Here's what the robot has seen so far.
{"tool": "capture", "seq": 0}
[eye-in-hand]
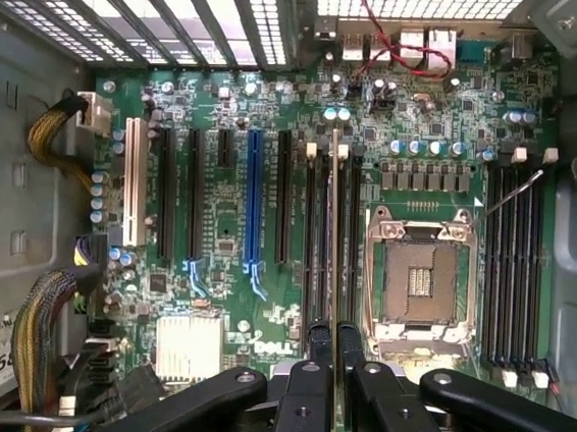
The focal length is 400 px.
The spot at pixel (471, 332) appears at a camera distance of 10.7 inches.
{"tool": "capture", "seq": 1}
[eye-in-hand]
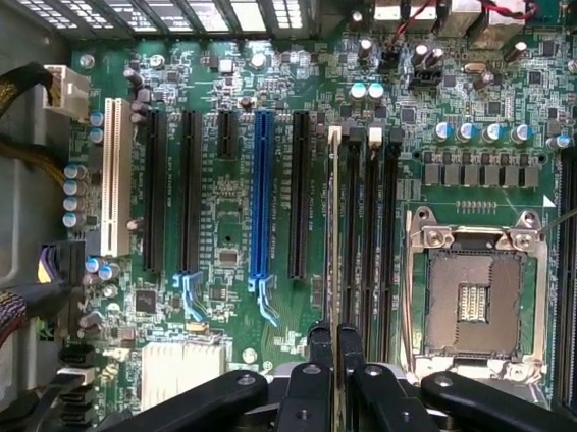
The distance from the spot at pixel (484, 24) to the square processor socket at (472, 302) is 5.6 inches.
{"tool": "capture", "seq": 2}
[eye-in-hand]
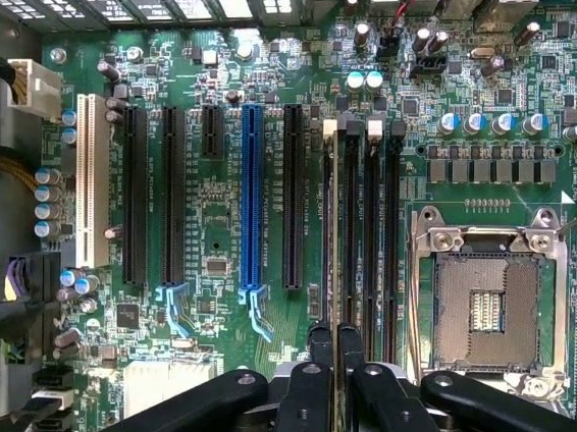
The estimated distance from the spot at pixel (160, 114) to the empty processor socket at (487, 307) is 7.6 inches.
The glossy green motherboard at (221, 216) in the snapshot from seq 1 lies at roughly 9.0 inches from the camera.
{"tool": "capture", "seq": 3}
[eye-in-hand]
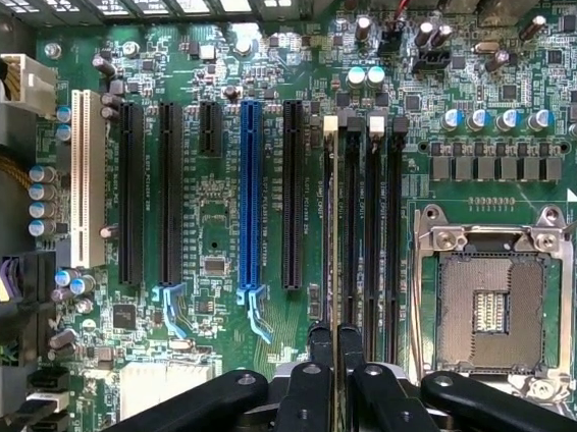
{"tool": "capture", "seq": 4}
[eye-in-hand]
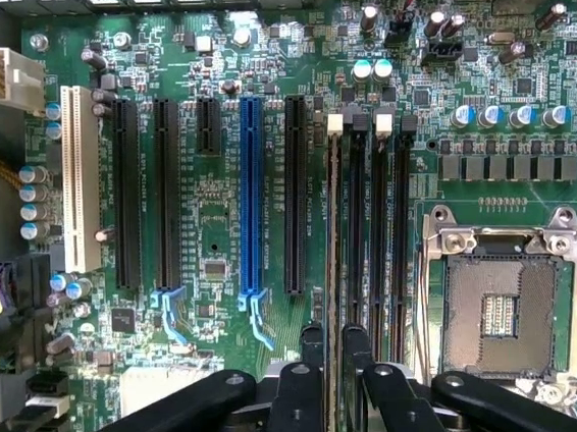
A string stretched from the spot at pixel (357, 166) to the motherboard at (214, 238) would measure 3.0 inches.
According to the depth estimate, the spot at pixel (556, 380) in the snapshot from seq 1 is 8.1 inches from the camera.
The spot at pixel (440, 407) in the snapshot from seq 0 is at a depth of 3.8 inches.
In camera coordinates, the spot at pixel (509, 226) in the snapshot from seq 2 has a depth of 7.5 inches.
